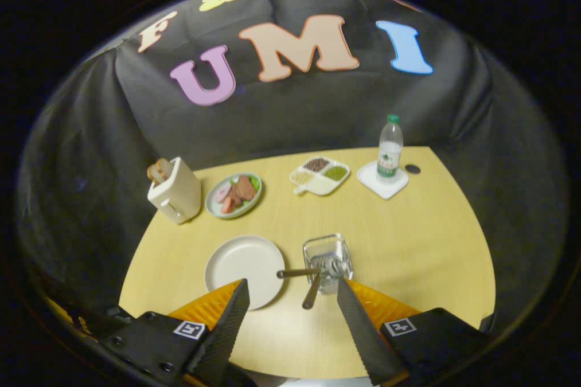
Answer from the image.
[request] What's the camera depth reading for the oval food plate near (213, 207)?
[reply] Roughly 0.589 m.
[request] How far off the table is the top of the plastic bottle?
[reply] It reaches 0.226 m.
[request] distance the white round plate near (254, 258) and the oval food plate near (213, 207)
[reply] That's roughly 0.285 m.
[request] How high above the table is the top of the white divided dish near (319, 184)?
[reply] It reaches 0.016 m.
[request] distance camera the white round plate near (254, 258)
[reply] 0.421 m.
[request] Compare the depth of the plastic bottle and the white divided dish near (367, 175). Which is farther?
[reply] the white divided dish
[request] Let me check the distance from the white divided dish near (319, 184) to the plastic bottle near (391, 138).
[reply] Best guess: 0.258 m.
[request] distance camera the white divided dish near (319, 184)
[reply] Looks like 0.547 m.
